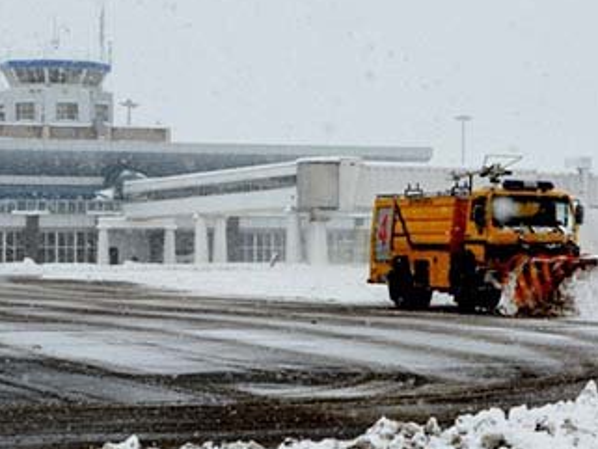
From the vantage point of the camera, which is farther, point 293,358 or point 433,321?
point 433,321

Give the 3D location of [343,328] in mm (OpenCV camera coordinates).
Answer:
(725, 1690, 23406)

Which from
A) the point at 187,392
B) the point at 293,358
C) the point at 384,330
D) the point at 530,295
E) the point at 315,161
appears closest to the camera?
the point at 187,392

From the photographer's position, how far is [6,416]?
11.7 metres

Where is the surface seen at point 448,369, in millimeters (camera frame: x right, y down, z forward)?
(1645, 1604, 15949)

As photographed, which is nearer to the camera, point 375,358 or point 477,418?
point 477,418

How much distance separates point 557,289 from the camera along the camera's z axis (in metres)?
27.4

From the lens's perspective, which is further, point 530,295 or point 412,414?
point 530,295

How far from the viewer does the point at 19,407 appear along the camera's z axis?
12.3 m

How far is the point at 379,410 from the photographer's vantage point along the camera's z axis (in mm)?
12092

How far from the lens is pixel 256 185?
235 ft

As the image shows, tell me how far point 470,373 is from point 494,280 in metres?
12.6

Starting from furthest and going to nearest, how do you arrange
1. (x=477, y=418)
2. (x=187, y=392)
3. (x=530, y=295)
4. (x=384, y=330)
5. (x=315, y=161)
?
(x=315, y=161), (x=530, y=295), (x=384, y=330), (x=187, y=392), (x=477, y=418)

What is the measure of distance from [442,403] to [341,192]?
4901 centimetres

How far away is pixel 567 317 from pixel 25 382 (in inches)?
576

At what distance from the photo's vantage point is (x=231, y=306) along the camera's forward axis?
3206 centimetres

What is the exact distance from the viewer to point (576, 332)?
2236cm

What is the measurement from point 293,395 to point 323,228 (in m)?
51.5

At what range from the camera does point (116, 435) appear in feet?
34.7

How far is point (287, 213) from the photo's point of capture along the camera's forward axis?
67.9 metres

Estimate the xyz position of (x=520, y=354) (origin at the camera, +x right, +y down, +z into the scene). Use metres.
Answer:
(2.76, 1.63, 18.01)

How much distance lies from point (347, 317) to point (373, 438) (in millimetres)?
17409

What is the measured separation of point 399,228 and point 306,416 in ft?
63.2
